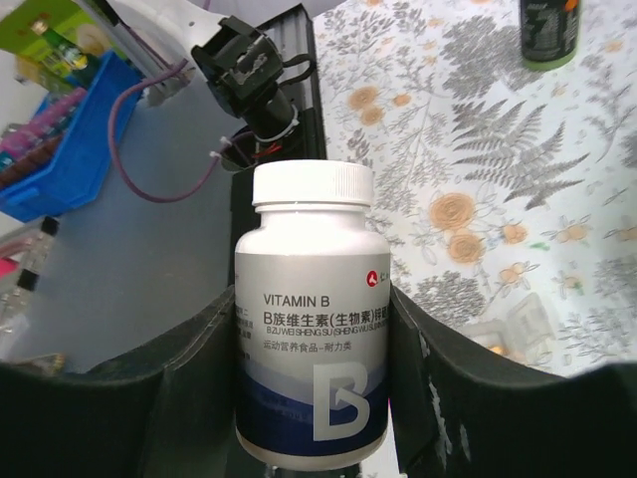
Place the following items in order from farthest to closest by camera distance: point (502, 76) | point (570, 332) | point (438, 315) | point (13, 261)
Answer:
point (13, 261), point (502, 76), point (438, 315), point (570, 332)

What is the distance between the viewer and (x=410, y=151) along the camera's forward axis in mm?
413

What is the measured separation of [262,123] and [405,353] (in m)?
0.425

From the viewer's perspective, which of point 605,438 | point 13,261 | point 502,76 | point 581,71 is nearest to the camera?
point 605,438

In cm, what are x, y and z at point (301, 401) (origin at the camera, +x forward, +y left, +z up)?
(10.7, 0.5, -4.4)

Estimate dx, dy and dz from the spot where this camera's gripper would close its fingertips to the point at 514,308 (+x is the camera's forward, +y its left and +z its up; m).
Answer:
(0.143, -0.148, -0.030)

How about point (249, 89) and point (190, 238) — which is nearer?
point (249, 89)

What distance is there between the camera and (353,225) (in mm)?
114

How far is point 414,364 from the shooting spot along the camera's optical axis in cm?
9.8

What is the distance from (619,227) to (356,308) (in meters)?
0.280

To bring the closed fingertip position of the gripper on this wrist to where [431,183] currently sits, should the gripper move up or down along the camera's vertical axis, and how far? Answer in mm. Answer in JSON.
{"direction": "up", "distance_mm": 77}

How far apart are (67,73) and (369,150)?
73.8 cm

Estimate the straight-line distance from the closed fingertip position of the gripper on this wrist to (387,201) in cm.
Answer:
26.1

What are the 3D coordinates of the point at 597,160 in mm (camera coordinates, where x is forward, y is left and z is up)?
(320, -231, 68)

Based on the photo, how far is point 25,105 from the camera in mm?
1092

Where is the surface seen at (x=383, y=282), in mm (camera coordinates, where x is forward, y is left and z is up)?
(116, -19, -11)

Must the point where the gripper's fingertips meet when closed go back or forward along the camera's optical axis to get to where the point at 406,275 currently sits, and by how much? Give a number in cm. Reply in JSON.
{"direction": "forward", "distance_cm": 19.5}

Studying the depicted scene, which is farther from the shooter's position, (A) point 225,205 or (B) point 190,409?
(A) point 225,205

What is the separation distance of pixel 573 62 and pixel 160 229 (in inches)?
20.51

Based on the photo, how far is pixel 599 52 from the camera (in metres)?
0.372

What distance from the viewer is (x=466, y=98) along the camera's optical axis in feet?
1.367

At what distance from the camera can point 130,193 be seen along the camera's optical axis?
62.6cm

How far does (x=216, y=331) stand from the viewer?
101 mm

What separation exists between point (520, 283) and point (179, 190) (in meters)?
0.460

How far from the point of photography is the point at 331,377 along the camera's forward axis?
10.7 centimetres

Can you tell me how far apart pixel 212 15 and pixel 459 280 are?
0.388 meters

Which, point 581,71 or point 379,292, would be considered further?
point 581,71
